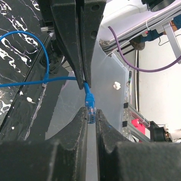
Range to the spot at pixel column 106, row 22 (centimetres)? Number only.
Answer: 47.3
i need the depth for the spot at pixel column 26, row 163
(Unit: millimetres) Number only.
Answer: 31
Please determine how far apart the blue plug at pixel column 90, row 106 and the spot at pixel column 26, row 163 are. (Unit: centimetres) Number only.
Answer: 11.9
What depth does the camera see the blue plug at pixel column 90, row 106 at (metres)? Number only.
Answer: 0.149
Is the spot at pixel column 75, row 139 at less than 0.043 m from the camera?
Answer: no
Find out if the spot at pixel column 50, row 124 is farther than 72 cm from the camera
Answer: no
